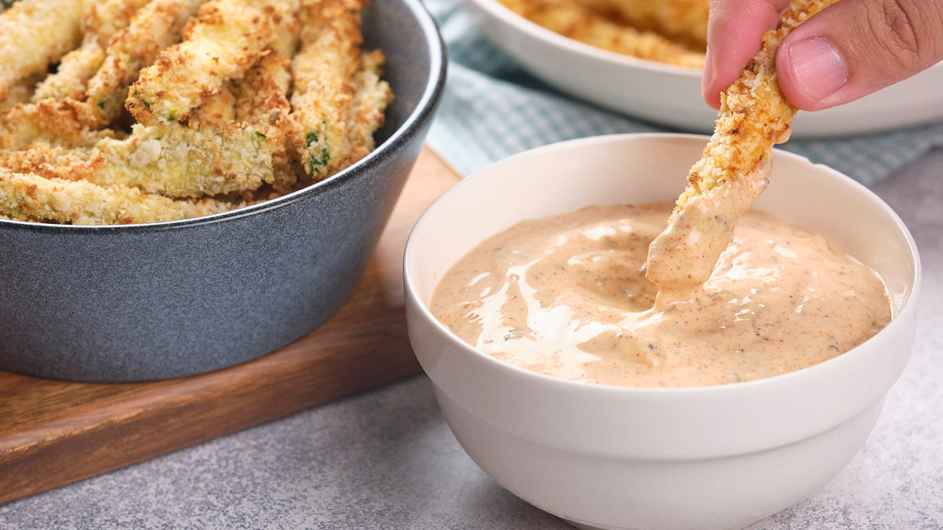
The actual length of the bowl rim @ (655,392) is close to 0.11 m.
